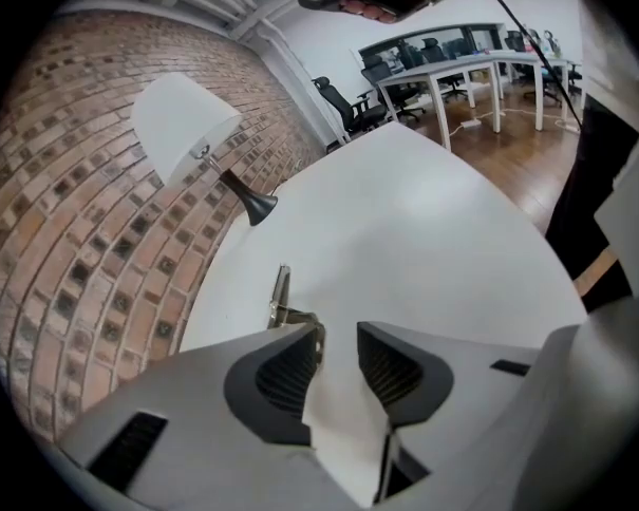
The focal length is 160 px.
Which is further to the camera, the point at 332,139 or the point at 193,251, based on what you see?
the point at 332,139

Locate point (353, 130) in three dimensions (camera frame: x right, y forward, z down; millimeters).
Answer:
(426, 1693, -1630)

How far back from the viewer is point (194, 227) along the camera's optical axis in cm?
41.8

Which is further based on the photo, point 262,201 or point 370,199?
point 262,201

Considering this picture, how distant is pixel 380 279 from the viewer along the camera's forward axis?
0.13 metres

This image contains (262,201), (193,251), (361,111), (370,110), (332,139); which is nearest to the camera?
(262,201)

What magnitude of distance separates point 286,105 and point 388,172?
2356 mm

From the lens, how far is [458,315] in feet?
0.28

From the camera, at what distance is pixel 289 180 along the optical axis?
415mm

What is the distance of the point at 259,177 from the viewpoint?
2.441ft

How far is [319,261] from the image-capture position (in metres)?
0.19

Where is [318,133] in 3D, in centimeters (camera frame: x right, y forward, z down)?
(-4.3, 247.3, -225.4)

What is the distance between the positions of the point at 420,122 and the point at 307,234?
2.81m

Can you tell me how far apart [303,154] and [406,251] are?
66.54 inches

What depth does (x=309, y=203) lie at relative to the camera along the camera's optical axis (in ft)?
0.91

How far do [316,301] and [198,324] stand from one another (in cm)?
30.8

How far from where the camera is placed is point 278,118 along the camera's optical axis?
1.20 metres
